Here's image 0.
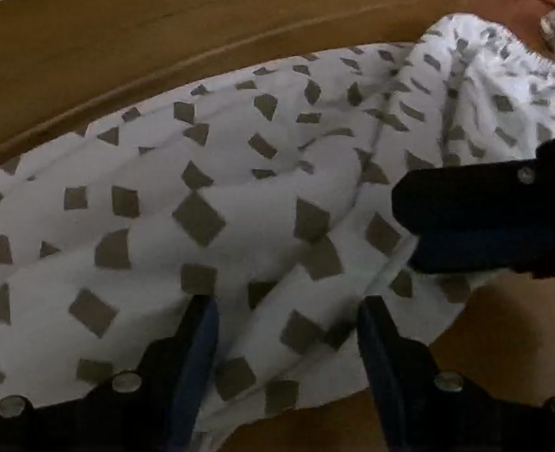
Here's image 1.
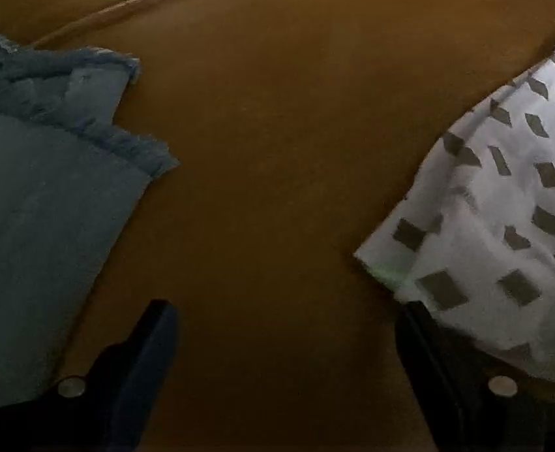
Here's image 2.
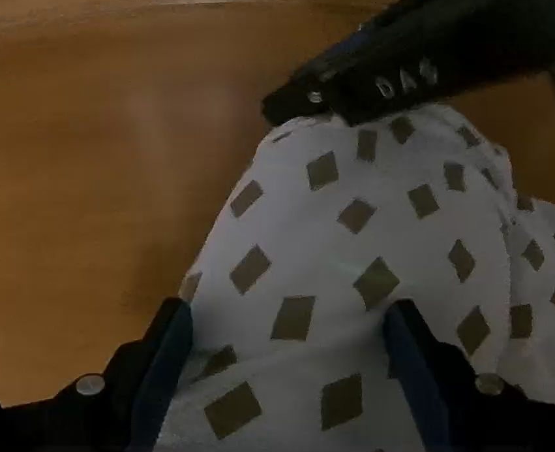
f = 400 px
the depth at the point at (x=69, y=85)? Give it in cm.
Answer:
23.7 centimeters
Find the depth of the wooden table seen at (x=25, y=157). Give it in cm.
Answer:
20.8 centimeters
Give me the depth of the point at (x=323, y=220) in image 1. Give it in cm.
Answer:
16.0 centimeters
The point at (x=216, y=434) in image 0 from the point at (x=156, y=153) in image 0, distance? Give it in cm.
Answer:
12.0 centimeters
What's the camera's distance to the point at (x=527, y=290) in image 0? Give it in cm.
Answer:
17.6 centimeters
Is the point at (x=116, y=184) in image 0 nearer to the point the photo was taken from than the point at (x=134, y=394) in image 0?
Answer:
No
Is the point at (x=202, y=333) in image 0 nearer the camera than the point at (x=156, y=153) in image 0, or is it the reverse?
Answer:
The point at (x=202, y=333) in image 0
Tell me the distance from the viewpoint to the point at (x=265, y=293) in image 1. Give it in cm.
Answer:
15.1 centimeters
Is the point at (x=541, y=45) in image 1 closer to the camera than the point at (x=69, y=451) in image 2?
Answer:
No
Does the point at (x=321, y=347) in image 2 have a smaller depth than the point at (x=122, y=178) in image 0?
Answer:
Yes
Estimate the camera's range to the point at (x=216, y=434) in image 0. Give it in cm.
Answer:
12.2 centimeters
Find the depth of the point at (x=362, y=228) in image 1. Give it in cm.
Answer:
15.9 centimeters
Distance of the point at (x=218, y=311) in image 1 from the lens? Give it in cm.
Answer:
14.8 centimeters
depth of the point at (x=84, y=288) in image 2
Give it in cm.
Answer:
17.3 centimeters
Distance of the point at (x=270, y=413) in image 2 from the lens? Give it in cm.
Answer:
10.7 centimeters
